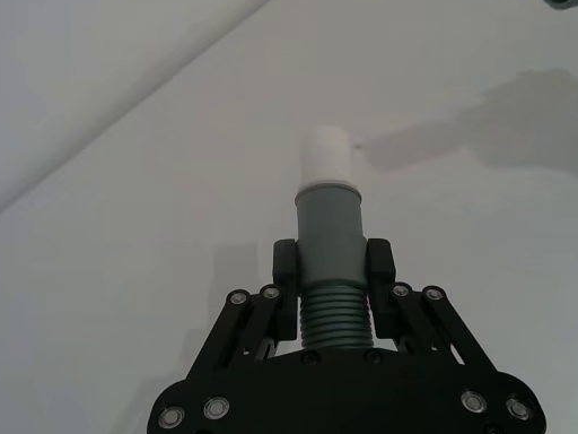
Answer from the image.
- Is the smooth matt cuff located at (x=329, y=229) at a shallower depth than pixel (x=371, y=170)? Return JSON.
- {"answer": true}
- How far does pixel (x=440, y=226) lie from the point of view of this shot? (in centimetres) Return JSON.
- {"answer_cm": 21.7}
- How far would I have to move to get from the smooth matt cuff located at (x=329, y=229) to pixel (x=464, y=71) in a straight line? (in centimetres) Return JSON.
- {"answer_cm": 19.4}
- pixel (x=464, y=71) or pixel (x=371, y=165) nearer to camera
Return JSON.
- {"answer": "pixel (x=371, y=165)"}
- Straight-line distance, pixel (x=453, y=110) to pixel (x=371, y=170)? (in centimetres) Return JSON.
- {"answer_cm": 7.2}
- What's the camera-distance offset of pixel (x=453, y=110) beyond pixel (x=531, y=413)? (in centimetres) Return JSON.
- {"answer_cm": 17.4}
